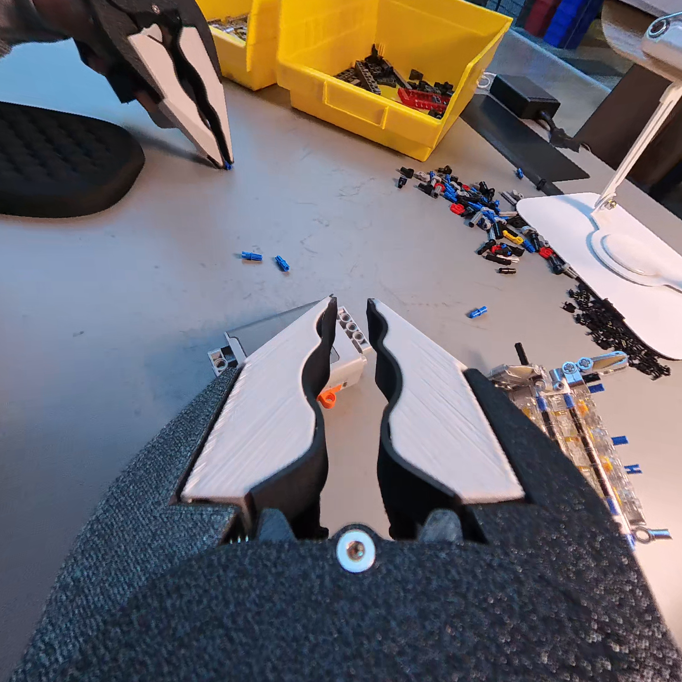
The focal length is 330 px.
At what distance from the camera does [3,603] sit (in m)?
0.143

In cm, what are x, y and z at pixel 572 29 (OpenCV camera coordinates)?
(263.6, -354.6, 362.6)

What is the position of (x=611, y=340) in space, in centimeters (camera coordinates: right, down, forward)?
(23.3, -0.1, 27.5)

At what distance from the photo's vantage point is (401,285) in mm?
278

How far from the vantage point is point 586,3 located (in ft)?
11.431

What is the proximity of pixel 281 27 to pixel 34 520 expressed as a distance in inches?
18.54

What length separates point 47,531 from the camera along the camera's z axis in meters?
0.158

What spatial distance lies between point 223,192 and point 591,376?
323 mm

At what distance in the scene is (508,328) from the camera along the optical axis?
268 millimetres

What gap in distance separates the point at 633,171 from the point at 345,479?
9.386 ft

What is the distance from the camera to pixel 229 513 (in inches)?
2.43

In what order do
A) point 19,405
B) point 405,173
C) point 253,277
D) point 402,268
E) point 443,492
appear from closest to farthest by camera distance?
point 443,492 < point 19,405 < point 253,277 < point 402,268 < point 405,173

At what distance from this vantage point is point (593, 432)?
18.1cm

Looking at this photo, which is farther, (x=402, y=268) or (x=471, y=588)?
(x=402, y=268)

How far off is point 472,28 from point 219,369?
2.054ft

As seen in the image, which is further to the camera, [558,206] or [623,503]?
[558,206]

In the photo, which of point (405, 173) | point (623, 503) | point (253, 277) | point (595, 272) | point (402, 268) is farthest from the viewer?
point (405, 173)

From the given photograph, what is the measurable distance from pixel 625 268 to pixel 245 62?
484mm

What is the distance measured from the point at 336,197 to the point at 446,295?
0.496 ft

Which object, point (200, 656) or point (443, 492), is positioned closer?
point (200, 656)

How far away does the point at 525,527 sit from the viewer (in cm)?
5.8

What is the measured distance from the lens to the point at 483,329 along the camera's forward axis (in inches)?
10.38

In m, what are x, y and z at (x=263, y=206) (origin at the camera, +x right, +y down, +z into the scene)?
(-0.071, -0.125, 0.309)
